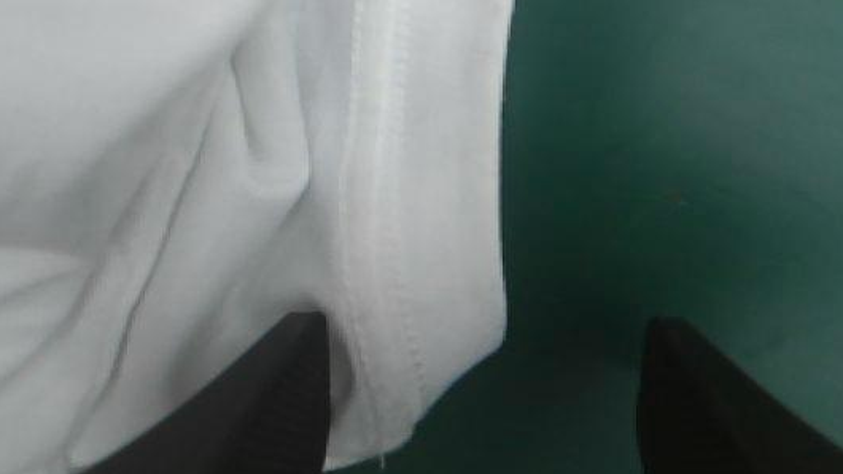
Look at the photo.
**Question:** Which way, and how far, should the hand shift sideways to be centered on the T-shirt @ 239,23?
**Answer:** 3.0 cm to the left, approximately.

